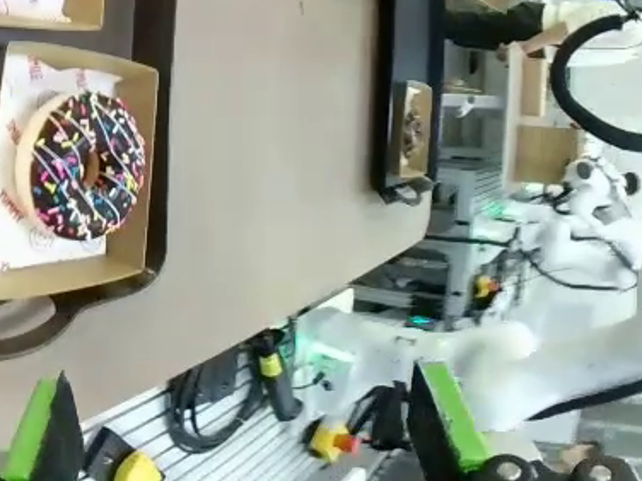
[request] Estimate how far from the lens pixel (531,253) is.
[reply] approx. 2864 mm
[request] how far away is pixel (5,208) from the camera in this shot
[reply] approx. 331 mm
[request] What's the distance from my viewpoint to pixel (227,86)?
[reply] approx. 559 mm
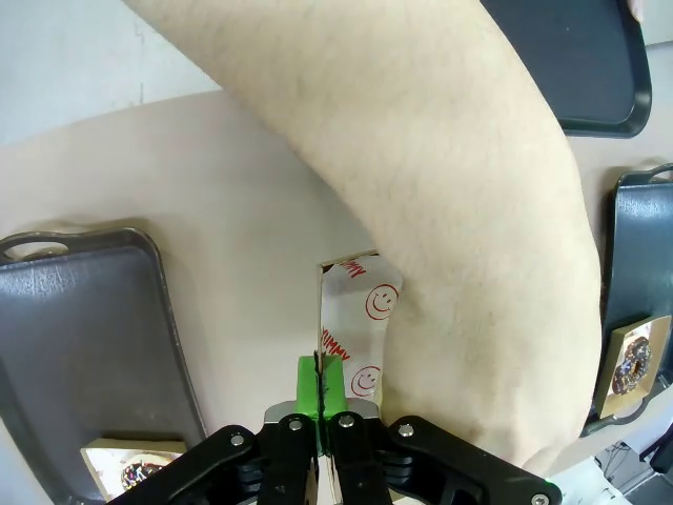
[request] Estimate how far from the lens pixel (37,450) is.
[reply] approx. 346 mm
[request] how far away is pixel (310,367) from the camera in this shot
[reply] approx. 134 mm
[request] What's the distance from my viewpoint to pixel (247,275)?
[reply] approx. 341 mm
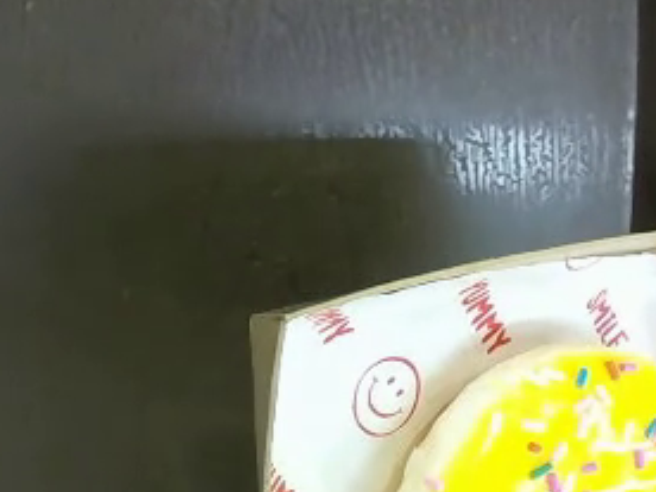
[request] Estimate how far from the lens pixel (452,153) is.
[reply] approx. 306 mm
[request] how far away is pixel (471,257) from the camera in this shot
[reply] approx. 314 mm
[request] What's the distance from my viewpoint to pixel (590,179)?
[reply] approx. 316 mm
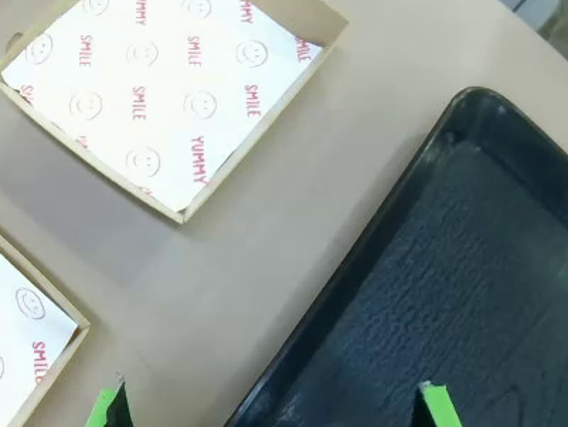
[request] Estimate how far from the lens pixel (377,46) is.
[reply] approx. 292 mm
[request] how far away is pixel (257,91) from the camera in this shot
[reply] approx. 271 mm
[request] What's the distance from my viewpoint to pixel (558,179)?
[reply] approx. 283 mm
